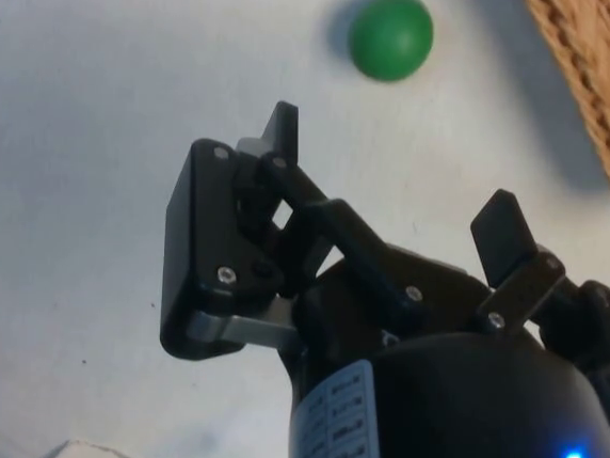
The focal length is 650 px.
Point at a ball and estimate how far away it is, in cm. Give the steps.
Position in the image: (391, 34)
Edge pixels: (346, 36), (433, 36)
Span in the image = 433 − 346 = 87 px
Physical span ≈ 4.4 cm
Distance = focal length × physical span ÷ span in the image = 650 × 4.4 ÷ 87 = 32.9 cm
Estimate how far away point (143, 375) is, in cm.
52.5
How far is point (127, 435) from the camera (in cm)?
57.1
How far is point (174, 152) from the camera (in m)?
0.398
